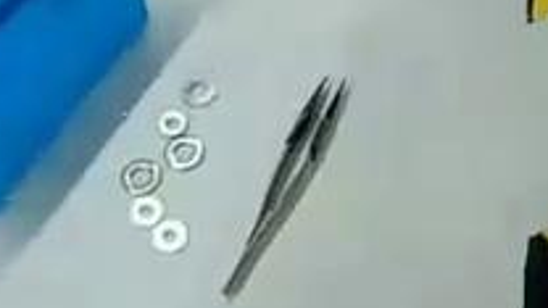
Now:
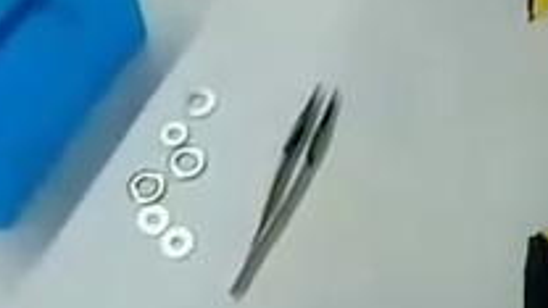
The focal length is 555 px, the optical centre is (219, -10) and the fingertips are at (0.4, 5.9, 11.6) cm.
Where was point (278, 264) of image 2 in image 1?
[275, 260]
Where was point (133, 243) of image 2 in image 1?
[125, 235]
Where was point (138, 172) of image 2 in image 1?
[133, 161]
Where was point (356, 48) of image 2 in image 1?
[360, 41]
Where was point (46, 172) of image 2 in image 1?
[37, 158]
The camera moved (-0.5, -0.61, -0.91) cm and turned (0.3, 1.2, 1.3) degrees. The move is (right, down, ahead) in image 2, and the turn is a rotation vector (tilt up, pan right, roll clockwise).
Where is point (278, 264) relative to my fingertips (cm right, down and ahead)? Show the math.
Same point in image 1: (275, 260)
Lens distortion: too large to triangulate
Depth by eye ≈ 22.6 cm
Right of the camera ≈ 2.6 cm
Down from the camera ≈ 12.3 cm
From the fingertips = (right, down, depth) − fingertips = (2.6, 12.3, 22.6) − (0.4, 5.9, 11.6) = (2.2, 6.4, 11.0) cm
Between the fingers? no
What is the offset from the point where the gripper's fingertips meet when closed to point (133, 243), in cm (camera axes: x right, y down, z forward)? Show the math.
Same point in image 1: (125, 235)
Lens distortion: large, but it mostly cancels out here
With the camera's turn undone = (125, 235) rotated by (-0.3, -1.2, -1.3) degrees = (118, 242)
Disparity in x = 118 − 133 = -15 px
Pixels from centre = 118 − 219 = -101 px
Depth = (focal length × move right − pixels from centre × move ahead) / disparity = (555 × (-0.5) − (-101) × (-0.91)) / (-15) = (-277.5 − 91.91) / (-15) = -369.41 / (-15) = 24.6 cm
Right of the camera ≈ -4.2 cm
Down from the camera ≈ 12.3 cm
From the fingertips = (right, down, depth) − fingertips = (-4.2, 12.3, 24.6) − (0.4, 5.9, 11.6) = (-4.6, 6.4, 13.0) cm
Between the fingers? no
